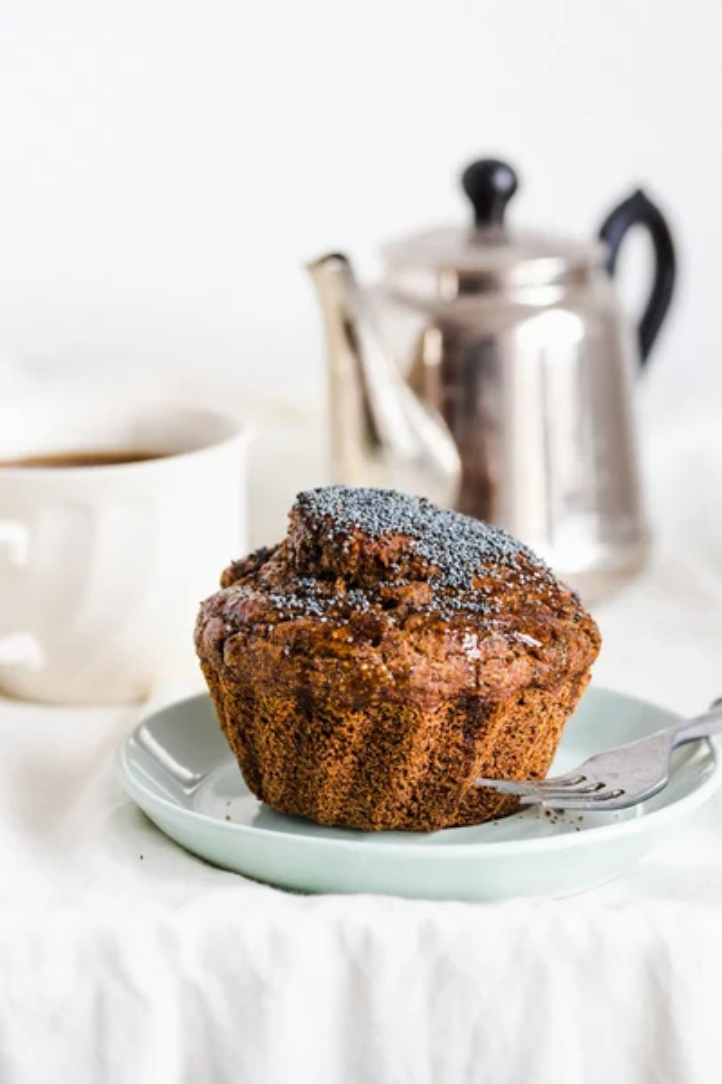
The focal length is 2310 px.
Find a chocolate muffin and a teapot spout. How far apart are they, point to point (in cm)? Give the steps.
Chocolate muffin: pixel (392, 663), depth: about 59.1 cm
Teapot spout: pixel (378, 401), depth: about 78.2 cm
Offset across the image: about 7.8 cm
Depth offset = 78.2 - 59.1 = 19.1 cm
Distance = sqrt(offset across the image^2 + depth offset^2) = sqrt(7.8^2 + 19.1^2) = 20.6 cm
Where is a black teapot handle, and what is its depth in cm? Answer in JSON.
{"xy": [663, 261], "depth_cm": 86.9}
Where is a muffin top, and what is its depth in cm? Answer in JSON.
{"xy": [401, 595], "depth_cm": 60.3}
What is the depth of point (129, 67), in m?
1.02
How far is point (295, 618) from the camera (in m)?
0.60
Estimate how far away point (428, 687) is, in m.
0.59
